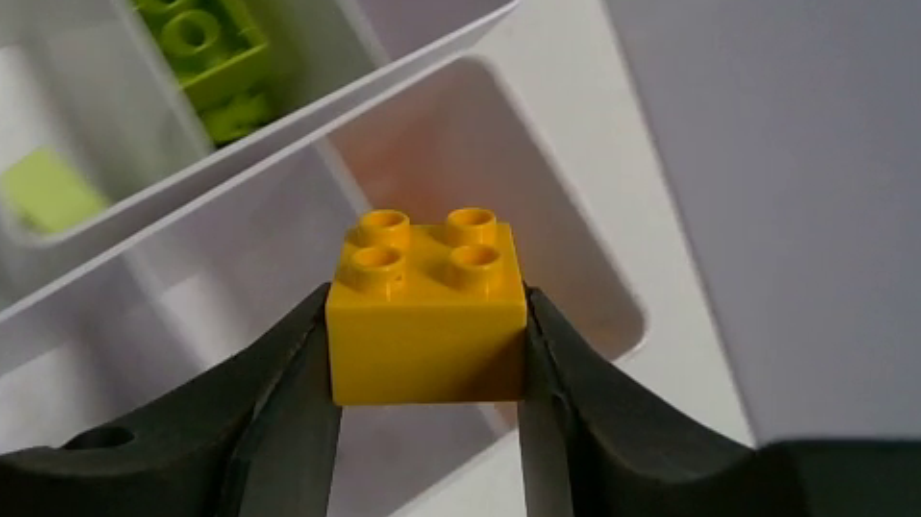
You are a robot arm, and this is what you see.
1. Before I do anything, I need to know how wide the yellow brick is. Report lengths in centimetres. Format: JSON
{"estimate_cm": 3.2}
